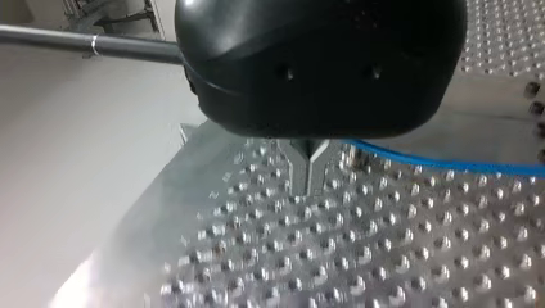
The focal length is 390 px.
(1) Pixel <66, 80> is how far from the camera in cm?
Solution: 181.6
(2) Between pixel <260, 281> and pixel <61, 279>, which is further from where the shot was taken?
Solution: pixel <61, 279>
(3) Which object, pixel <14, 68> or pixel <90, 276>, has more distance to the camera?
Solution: pixel <14, 68>
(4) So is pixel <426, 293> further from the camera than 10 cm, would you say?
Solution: Yes.
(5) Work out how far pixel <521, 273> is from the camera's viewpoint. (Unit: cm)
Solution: 20.5
